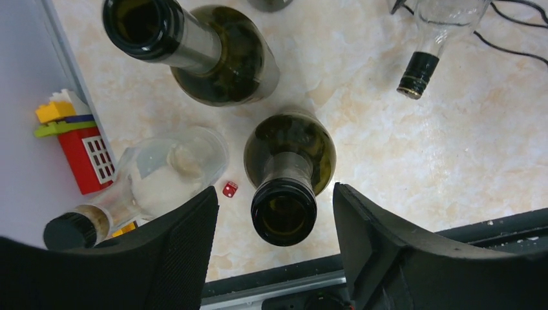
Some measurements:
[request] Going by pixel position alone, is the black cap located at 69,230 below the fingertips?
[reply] Yep.
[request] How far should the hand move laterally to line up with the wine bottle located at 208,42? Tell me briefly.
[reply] Should be 37 millimeters to the left.
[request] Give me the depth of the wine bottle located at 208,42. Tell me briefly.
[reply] I'd say 146 millimeters.
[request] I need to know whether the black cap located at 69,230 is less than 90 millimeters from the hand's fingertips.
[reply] Nope
